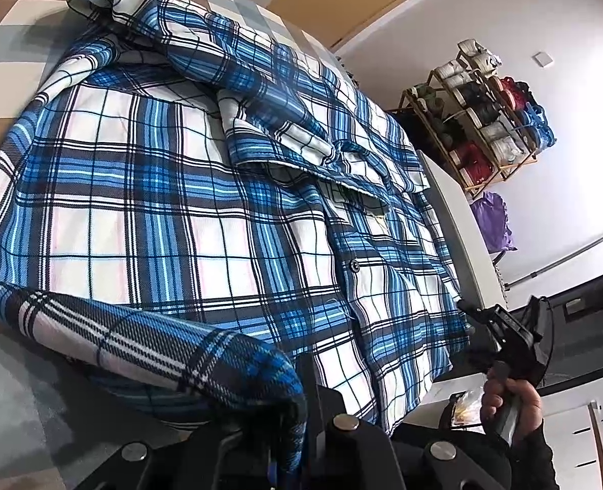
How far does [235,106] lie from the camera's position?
0.745 feet

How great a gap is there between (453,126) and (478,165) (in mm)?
242

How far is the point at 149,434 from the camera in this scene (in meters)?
0.122

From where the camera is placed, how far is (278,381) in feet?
0.253

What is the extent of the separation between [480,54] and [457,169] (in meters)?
0.628

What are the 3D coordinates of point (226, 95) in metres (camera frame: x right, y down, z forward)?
(-0.057, -0.121, 0.225)

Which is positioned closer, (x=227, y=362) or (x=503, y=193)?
(x=227, y=362)

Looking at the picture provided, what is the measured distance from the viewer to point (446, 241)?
500 mm

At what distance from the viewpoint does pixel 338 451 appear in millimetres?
69

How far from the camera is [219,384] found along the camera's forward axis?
78mm

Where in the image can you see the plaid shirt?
[196, 203]

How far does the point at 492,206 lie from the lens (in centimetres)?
118.4

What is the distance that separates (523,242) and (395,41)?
57.76 inches

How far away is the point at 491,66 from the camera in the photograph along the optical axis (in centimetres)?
109.8

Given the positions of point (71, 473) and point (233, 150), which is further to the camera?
point (233, 150)

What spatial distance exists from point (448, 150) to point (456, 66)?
1.470 feet

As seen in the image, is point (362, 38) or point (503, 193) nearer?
point (503, 193)

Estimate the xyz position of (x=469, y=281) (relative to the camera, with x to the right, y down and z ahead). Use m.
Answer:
(0.281, 0.053, 0.468)
